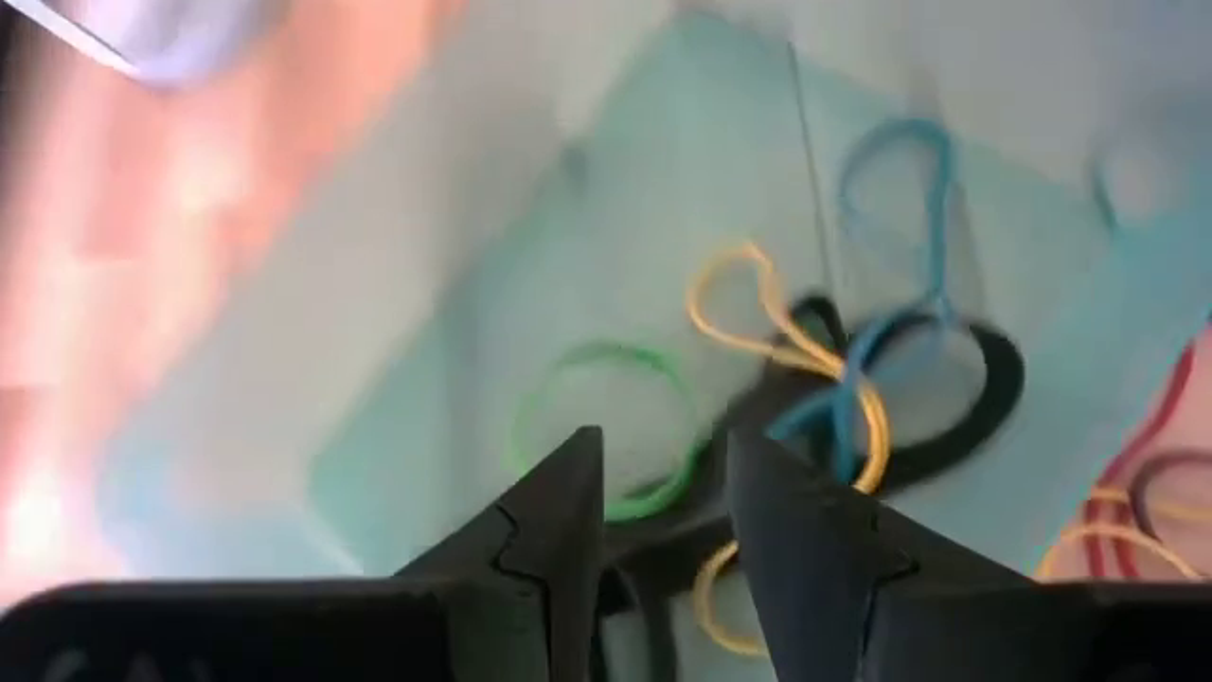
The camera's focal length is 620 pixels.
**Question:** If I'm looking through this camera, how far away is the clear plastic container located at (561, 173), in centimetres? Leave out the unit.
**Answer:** 22.4

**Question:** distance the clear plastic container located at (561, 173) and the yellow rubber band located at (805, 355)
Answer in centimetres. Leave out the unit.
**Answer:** 10.8

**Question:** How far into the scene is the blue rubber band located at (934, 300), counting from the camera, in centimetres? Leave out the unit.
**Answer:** 18.8

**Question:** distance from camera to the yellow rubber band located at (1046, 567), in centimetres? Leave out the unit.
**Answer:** 16.3

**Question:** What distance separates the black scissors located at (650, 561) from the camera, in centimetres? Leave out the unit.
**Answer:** 18.4

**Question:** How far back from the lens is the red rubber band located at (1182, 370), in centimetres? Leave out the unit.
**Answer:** 16.9

